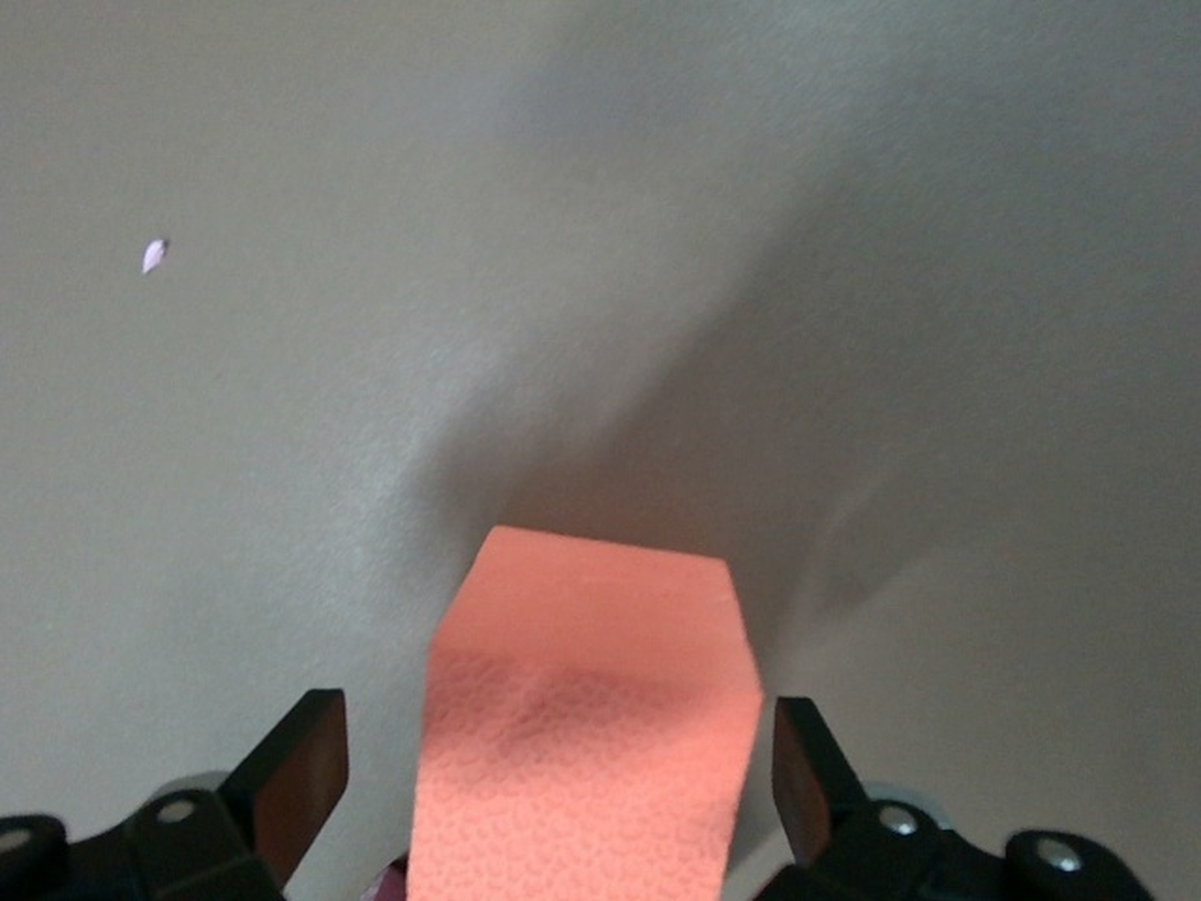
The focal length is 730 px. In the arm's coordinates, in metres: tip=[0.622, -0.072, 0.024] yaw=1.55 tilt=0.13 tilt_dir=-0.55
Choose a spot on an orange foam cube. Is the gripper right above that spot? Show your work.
Orange foam cube: at (586, 734)
Where the gripper would land: (560, 733)
Offset right in the picture ≈ 0.010 m
Offset up in the picture ≈ 0.019 m
Picture right, in the arm's axes = (cos(yaw), sin(yaw)) = (cos(1.55), sin(1.55)) = (0.021, 1.000)
Picture up, in the arm's axes = (-sin(yaw), cos(yaw)) = (-1.000, 0.021)
Move = offset right × picture right + offset up × picture up = 0.010 × (0.021, 1.000) + 0.019 × (-1.000, 0.021) = (-0.019, 0.010) m
New position = tip + move = (0.622, -0.072) + (-0.019, 0.010) = (0.603, -0.062) m
Length of the move = √((-0.019)² + 0.010²) = 0.021 m
Lined up (within 0.02 m)? 0.021 ≥ 0.02, so no
